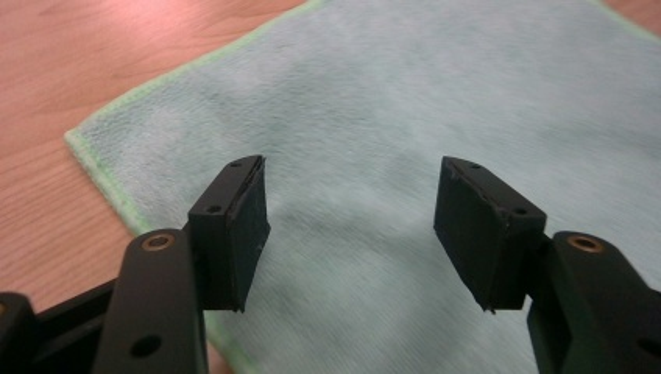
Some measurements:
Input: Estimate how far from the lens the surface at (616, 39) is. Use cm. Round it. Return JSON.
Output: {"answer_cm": 18}
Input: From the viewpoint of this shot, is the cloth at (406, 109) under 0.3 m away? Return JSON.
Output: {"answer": true}
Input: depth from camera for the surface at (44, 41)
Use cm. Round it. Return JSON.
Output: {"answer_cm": 15}
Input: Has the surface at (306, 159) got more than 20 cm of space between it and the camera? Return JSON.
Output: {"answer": false}
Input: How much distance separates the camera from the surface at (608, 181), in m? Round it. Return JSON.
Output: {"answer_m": 0.14}
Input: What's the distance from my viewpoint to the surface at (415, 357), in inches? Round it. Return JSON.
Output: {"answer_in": 4}
